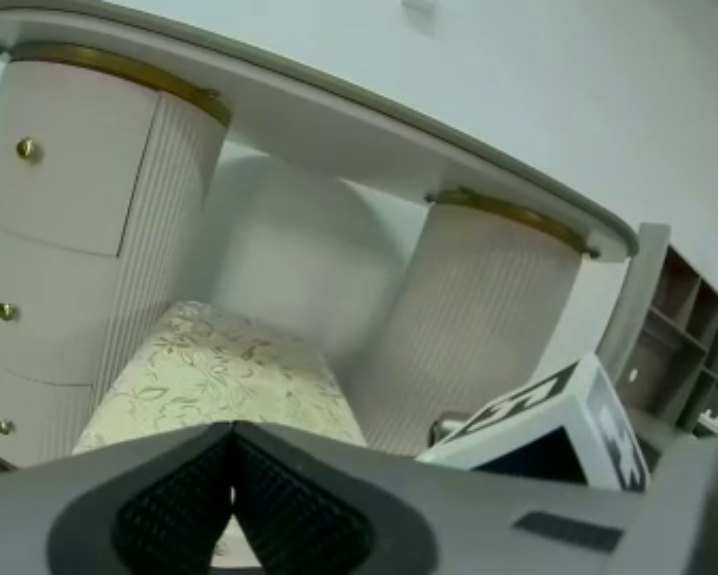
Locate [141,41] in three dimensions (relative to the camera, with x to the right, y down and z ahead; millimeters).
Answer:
(-192, -248, 211)

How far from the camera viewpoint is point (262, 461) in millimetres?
85

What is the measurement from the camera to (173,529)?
0.063m

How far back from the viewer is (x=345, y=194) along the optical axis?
0.822 metres

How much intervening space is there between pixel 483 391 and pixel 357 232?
489mm

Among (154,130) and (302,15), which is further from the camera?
(302,15)

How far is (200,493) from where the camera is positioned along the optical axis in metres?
0.077

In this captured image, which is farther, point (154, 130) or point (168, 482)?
point (154, 130)

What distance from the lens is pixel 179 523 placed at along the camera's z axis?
0.217 feet

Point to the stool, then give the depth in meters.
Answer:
[221,376], 0.291 meters

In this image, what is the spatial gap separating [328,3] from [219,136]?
0.632m

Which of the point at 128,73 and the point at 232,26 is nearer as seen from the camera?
the point at 128,73

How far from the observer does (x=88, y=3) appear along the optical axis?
0.509 feet

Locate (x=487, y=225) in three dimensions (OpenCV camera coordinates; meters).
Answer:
(0.191, -0.087, 0.490)

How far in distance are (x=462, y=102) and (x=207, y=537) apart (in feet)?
3.370

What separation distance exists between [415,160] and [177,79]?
12.65 inches

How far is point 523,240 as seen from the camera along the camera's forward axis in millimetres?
476

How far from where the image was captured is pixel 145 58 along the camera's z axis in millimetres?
249
